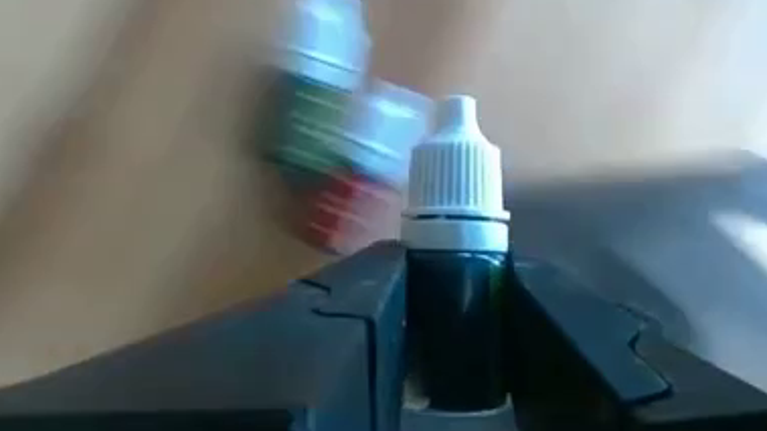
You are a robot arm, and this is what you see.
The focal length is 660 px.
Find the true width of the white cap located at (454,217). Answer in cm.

1.4 cm

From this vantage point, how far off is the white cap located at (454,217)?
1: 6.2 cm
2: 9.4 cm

2: 9.4 cm

